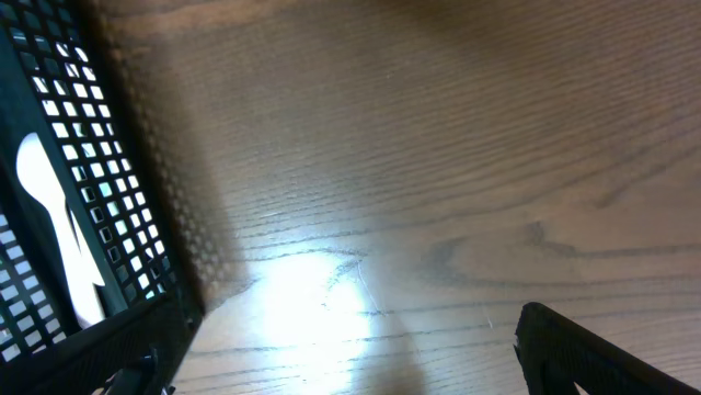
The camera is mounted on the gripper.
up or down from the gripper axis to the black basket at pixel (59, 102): up
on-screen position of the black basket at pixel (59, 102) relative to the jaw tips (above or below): above
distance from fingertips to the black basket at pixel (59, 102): 8.0in
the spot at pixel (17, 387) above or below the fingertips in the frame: below
